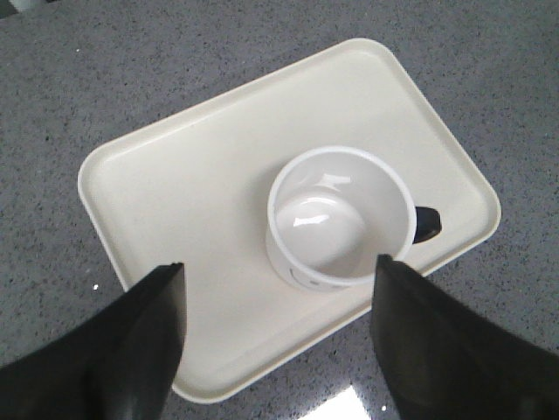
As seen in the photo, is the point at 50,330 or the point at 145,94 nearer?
the point at 50,330

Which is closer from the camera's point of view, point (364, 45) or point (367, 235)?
point (367, 235)

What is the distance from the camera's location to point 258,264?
0.340 meters

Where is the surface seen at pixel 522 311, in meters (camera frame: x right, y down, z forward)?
(0.196, 0.098, 0.349)

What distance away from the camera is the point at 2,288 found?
0.317 metres

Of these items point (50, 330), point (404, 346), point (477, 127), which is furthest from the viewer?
point (477, 127)

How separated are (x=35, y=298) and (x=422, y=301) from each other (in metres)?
0.314

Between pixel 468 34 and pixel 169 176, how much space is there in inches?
12.88

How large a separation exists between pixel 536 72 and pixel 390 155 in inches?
7.27

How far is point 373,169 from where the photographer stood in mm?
286

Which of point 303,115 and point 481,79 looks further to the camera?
point 481,79

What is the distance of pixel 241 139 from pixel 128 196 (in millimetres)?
104

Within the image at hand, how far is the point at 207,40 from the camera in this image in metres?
0.405

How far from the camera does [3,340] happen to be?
1.003 feet

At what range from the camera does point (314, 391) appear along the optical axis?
0.315 m

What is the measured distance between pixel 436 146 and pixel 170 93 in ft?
0.798

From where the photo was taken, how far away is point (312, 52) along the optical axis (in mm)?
411

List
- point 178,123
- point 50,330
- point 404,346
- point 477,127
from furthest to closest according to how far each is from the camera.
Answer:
point 477,127 > point 178,123 > point 50,330 > point 404,346

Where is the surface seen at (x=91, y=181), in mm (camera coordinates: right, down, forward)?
(-150, -7, 343)

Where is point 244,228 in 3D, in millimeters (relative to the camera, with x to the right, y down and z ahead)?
(-29, 31, 348)

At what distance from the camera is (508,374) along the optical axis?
0.217 feet

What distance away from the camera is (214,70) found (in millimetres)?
395

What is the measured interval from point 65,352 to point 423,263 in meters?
0.320
